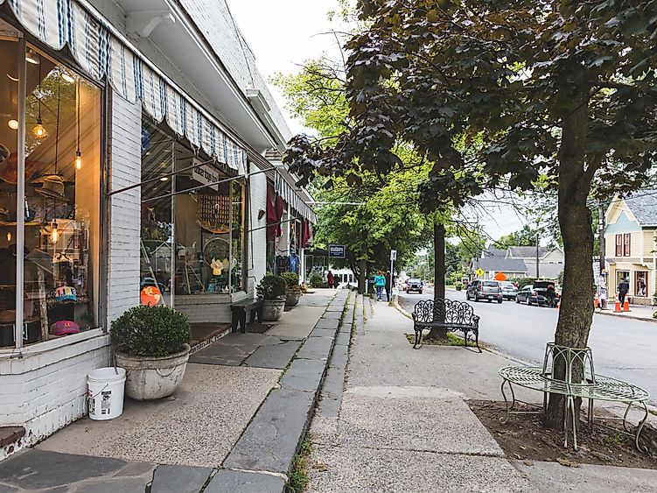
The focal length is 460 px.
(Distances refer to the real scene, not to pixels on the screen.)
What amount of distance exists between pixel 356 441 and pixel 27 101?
423 centimetres

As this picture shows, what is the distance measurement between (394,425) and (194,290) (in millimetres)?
5334

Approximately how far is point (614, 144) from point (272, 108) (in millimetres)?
10180

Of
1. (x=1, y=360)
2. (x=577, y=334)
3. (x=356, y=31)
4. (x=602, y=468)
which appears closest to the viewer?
(x=1, y=360)

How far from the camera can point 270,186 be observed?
12.6 m

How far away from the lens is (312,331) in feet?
31.0

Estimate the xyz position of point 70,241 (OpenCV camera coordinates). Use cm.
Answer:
(-263, -5, 465)

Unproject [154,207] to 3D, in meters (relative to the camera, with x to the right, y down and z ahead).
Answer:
(-2.66, -0.59, 6.96)

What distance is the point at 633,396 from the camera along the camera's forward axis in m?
4.52

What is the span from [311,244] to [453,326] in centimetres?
1925

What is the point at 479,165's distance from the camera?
29.1 feet

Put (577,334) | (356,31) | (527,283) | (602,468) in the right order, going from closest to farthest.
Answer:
(602,468), (577,334), (356,31), (527,283)

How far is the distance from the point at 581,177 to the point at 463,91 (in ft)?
5.05

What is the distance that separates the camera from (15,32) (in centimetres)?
378

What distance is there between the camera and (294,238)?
19.4 m

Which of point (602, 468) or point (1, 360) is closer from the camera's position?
point (1, 360)

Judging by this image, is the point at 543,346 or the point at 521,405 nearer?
the point at 521,405

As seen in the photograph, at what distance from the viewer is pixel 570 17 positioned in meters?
4.10

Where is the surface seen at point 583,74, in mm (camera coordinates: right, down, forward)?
(2207, -1487, 3965)

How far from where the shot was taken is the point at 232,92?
7926 millimetres

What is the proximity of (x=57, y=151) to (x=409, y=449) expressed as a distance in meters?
4.48

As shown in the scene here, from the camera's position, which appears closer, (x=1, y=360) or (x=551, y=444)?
(x=1, y=360)

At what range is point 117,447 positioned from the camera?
11.8 ft
